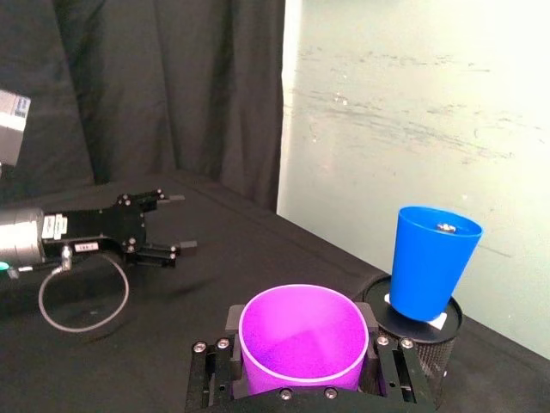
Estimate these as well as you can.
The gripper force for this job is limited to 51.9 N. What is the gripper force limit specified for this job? 51.9 N
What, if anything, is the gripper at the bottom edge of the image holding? A purple cup
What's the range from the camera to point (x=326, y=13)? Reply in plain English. Close to 79.4 cm.
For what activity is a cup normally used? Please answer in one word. Drinking
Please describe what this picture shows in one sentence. A gripper holds a purple cup over a black-covered surface, with a blue cup resting on a dark mesh stand to the right and another robotic arm to the left in front of a black curtain.
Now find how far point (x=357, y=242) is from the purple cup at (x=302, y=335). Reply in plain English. ~78.1 cm
